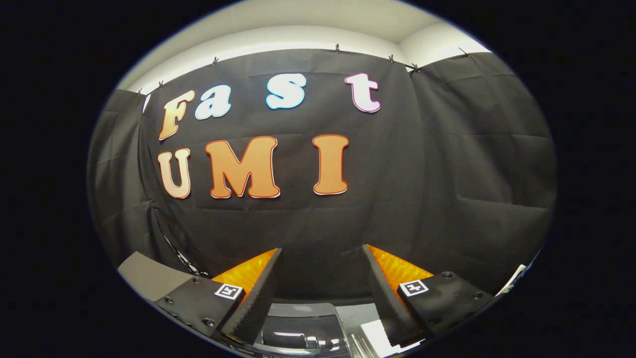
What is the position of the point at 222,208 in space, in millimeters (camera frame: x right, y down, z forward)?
(-521, 138, 734)

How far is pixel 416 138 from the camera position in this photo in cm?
78.4

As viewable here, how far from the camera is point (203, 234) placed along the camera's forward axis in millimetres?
756

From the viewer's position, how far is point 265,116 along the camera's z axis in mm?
683

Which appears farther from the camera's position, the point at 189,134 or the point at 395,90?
the point at 395,90

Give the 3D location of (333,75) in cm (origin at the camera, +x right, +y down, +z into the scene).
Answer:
(6.1, -68.1, 68.8)

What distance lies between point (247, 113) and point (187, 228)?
0.89 meters

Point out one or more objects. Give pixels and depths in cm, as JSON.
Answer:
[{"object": "black cloth wall", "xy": [447, 174], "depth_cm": 70.2}]

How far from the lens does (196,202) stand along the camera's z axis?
28.04 inches

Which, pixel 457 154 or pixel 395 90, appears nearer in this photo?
pixel 457 154

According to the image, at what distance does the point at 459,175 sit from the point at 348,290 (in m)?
1.12

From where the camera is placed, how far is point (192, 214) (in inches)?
28.54

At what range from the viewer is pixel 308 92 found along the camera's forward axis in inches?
27.17

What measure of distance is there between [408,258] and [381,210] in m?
0.47

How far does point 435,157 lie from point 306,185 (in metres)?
0.74

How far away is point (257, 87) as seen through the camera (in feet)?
2.13

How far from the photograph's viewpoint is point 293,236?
2.609 feet
